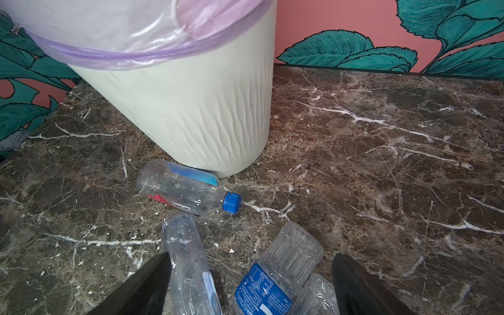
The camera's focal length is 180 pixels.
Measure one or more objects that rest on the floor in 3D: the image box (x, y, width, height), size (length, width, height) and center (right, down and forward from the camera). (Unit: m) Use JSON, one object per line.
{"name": "clear plastic bottle", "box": [136, 159, 105, 58], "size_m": [0.178, 0.062, 0.061], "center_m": [-0.104, 0.060, 0.310]}

